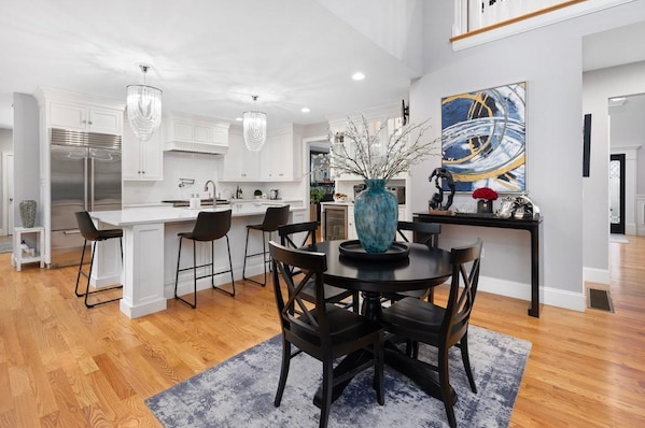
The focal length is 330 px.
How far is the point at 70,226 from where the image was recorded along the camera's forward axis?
186 inches

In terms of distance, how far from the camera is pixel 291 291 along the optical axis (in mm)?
1565

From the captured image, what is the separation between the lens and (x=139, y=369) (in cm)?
204

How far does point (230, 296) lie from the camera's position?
135 inches

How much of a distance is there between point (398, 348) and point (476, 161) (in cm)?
230

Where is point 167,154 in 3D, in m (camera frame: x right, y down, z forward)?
(-2.89, -1.11, 6.09)

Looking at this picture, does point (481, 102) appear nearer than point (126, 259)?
No

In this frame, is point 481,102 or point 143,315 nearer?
point 143,315

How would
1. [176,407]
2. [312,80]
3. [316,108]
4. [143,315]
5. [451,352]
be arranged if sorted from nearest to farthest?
[176,407]
[451,352]
[143,315]
[312,80]
[316,108]

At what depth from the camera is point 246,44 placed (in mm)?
3147

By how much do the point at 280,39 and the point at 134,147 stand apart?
363 cm

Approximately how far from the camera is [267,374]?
6.48 ft

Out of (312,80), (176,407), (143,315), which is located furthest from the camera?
(312,80)

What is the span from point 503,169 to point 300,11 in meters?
2.45

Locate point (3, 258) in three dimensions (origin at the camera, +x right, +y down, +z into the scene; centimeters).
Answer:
(-514, 72, 522)

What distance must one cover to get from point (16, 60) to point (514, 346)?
5.40m

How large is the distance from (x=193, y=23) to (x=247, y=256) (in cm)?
249

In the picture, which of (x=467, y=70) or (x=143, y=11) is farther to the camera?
(x=467, y=70)

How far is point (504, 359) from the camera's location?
2.16m

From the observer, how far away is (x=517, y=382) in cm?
191

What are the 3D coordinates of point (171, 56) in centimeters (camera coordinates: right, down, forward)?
(-154, -160, 334)

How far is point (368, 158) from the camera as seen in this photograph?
6.63ft

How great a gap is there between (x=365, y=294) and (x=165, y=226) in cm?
224
